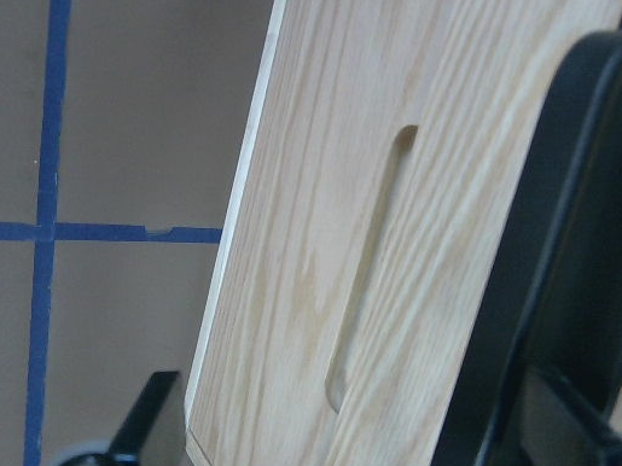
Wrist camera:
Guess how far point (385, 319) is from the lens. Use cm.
approximately 22.1 centimeters
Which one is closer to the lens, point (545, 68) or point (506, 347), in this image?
point (506, 347)
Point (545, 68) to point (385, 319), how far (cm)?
approximately 10.5 centimeters
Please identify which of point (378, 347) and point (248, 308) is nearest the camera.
point (378, 347)
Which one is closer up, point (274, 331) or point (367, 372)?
point (367, 372)
